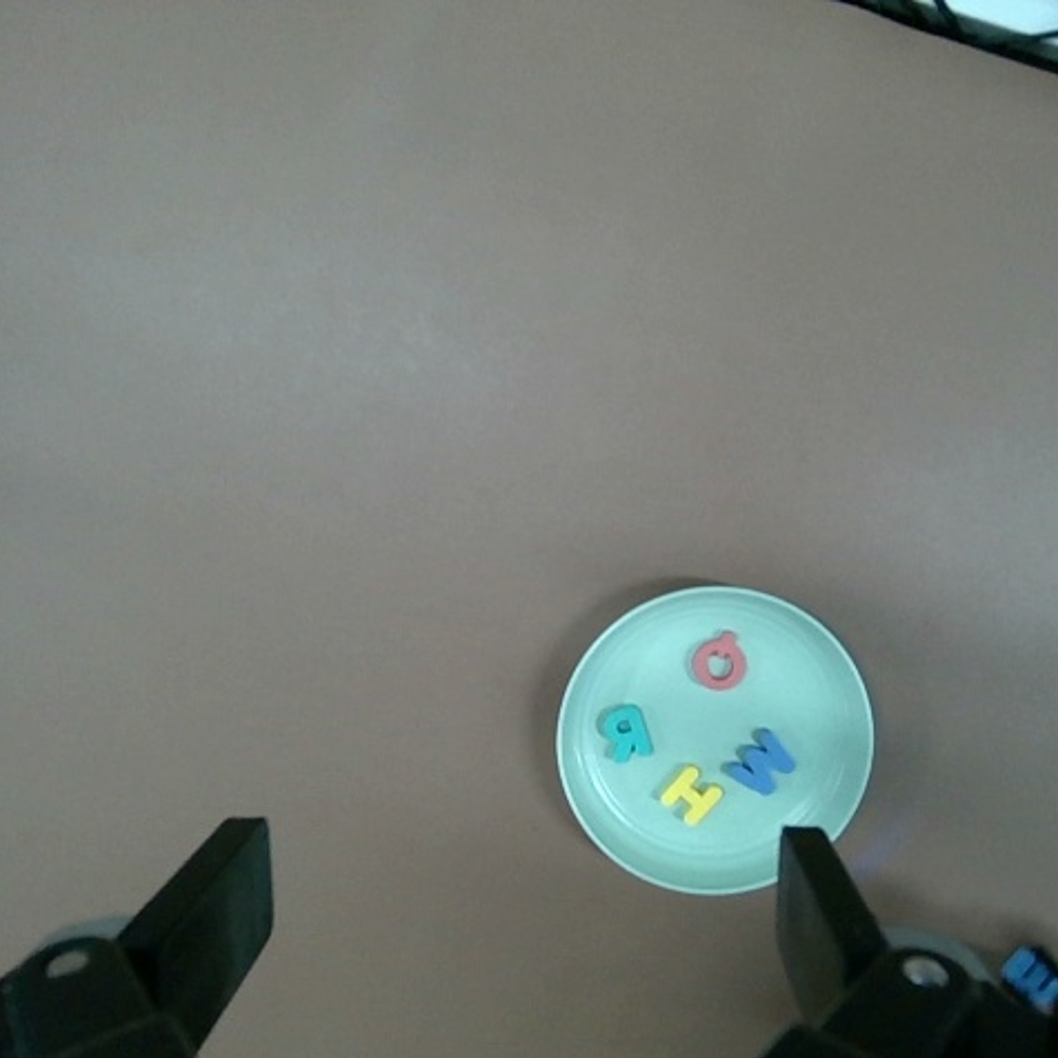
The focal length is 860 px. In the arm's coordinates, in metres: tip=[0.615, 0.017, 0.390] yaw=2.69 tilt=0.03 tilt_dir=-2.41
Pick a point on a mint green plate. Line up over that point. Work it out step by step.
Mint green plate: at (803, 776)
Going straight down, the gripper lands at: (559, 600)
Error right in the image ≈ 0.157 m
Error up in the image ≈ -0.118 m
Image right, in the arm's axes = (cos(yaw), sin(yaw)) = (cos(2.69), sin(2.69)) = (-0.900, 0.436)
Image up, in the arm's axes = (-sin(yaw), cos(yaw)) = (-0.436, -0.900)
Move = error right × image right + error up × image up = 0.157 × (-0.900, 0.436) + (-0.118) × (-0.436, -0.900) = (-0.090, 0.175) m
New position = tip + move = (0.615, 0.017) + (-0.090, 0.175) = (0.525, 0.192) m
Length of the move = √((-0.090)² + 0.175²) = 0.197 m
Already lined up (within 0.02 m)? 0.197 ≥ 0.02, so no
